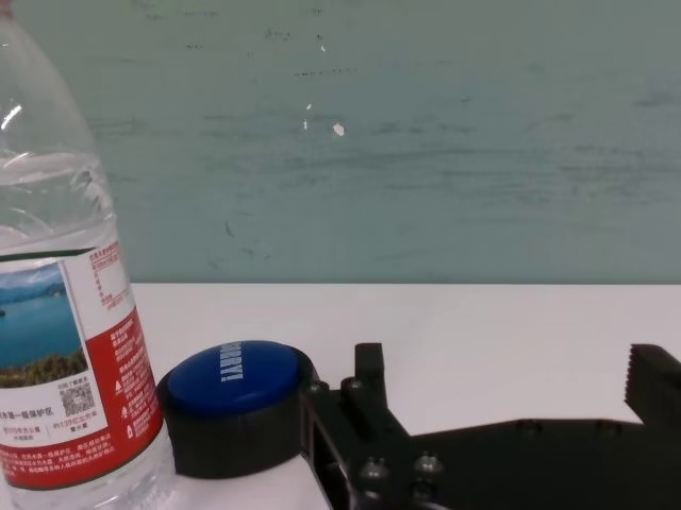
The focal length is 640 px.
The bottle @ <64, 341> sits 0.23 m from the camera.
Between the spot at <403, 466> and the button @ <236, 404>, the one closer to the camera is the spot at <403, 466>.
Comparing how far the spot at <609, 407> and the spot at <350, 354> are from the camera, the nearer is the spot at <609, 407>.
